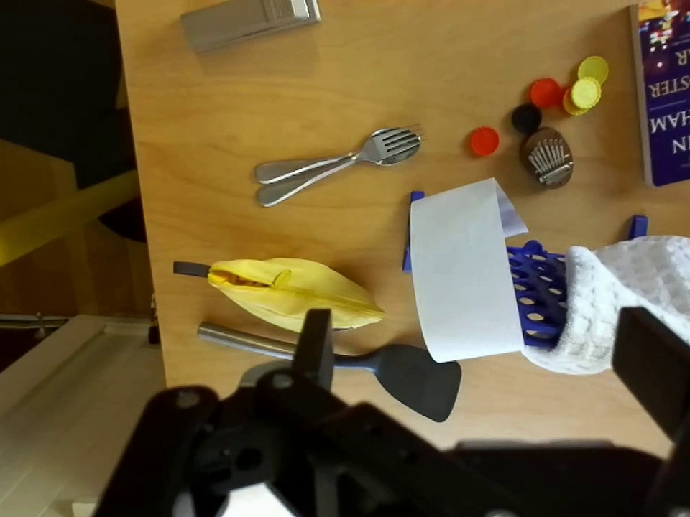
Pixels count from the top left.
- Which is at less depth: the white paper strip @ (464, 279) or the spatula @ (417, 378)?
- Between the spatula @ (417, 378) and the white paper strip @ (464, 279), the nearer to the camera turns out to be the white paper strip.
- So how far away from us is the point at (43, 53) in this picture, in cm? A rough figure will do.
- Measured from the camera, the point at (43, 53) is 133 cm away.
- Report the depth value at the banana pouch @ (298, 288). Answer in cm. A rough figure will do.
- Along the camera's viewing axis, the banana pouch @ (298, 288) is 62 cm out.
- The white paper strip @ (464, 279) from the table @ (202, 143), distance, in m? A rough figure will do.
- As the crow flies, the white paper strip @ (464, 279) to the table @ (202, 143) is 0.37 m.
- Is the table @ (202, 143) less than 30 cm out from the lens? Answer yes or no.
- no
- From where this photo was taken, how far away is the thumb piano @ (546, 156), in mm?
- From where the picture was taken, the thumb piano @ (546, 156) is about 561 mm away.
